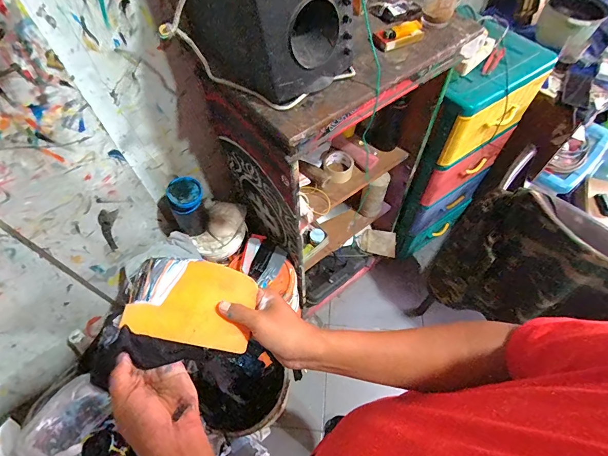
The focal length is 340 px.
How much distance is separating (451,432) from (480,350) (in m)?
0.13

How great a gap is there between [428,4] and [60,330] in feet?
4.73

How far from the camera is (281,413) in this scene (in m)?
1.27

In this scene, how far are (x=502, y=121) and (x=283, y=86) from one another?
2.583 feet

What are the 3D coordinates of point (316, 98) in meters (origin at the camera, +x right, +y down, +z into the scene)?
(0.023, -0.237, 0.623)

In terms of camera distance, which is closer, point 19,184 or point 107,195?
point 19,184

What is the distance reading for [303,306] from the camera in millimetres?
1400

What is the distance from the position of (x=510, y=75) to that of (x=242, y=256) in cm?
92.2

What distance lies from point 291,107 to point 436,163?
66.8cm

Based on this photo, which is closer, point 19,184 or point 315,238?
point 19,184

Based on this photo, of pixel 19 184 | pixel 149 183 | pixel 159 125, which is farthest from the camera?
pixel 149 183

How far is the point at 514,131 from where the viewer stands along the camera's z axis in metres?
1.17

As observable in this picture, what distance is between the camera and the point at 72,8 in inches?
24.23

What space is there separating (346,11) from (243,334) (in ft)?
1.75

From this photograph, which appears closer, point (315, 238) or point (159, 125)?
point (159, 125)

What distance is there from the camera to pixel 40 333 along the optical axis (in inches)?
44.36

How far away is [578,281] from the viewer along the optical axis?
81.9 cm

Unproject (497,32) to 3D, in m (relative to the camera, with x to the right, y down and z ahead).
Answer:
(0.552, -0.559, 0.970)

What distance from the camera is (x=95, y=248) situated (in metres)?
0.97

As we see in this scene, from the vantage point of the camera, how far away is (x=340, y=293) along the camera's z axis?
152.5cm

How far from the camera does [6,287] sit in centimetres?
93.1

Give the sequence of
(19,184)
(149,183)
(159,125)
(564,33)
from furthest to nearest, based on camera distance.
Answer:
1. (564,33)
2. (149,183)
3. (159,125)
4. (19,184)

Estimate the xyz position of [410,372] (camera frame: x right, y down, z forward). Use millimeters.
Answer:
(116, 158, 373)
